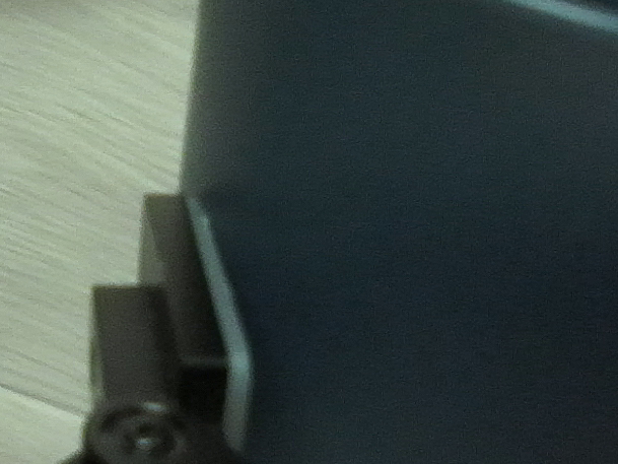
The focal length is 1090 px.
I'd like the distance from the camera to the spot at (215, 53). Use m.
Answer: Roughly 0.128 m.
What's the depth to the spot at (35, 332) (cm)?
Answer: Roughly 42.6 cm.
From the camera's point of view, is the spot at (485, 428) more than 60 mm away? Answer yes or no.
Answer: Yes.
